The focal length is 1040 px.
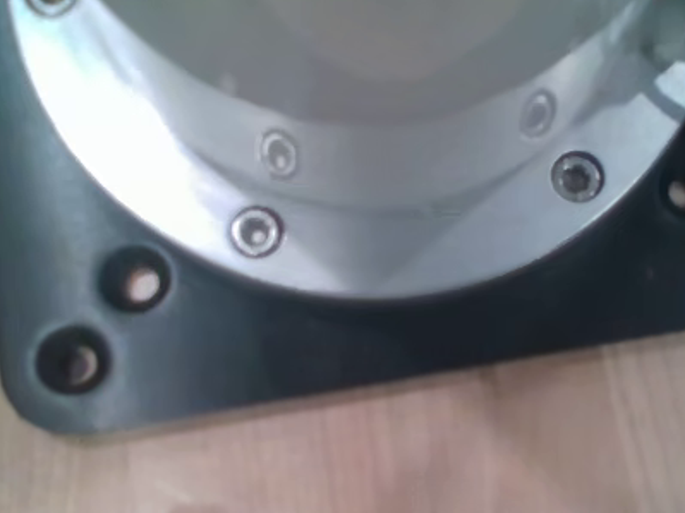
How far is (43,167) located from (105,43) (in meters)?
0.024

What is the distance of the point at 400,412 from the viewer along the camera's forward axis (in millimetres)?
178

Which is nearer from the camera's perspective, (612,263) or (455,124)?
(455,124)

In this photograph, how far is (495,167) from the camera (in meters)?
0.166

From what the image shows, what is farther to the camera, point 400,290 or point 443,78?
point 400,290

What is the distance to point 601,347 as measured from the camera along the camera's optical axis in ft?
0.586

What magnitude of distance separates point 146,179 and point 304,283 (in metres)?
0.031

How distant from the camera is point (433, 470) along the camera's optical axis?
0.176 meters

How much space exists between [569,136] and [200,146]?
60 millimetres

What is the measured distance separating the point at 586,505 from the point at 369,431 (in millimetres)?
39

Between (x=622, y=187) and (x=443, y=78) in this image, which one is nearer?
(x=443, y=78)

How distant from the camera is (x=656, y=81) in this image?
0.172m

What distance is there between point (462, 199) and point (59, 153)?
7.0 centimetres

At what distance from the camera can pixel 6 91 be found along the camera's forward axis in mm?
188

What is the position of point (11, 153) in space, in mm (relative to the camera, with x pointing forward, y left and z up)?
(186, 56, 17)

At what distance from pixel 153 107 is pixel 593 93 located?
71mm

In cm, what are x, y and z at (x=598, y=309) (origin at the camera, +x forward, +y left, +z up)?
(17.5, -4.3, -0.9)

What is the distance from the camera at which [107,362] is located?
0.178 metres

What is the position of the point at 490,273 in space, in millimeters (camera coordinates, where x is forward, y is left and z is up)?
(167, -24, -3)

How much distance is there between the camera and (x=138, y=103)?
176 mm

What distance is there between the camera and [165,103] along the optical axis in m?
0.169
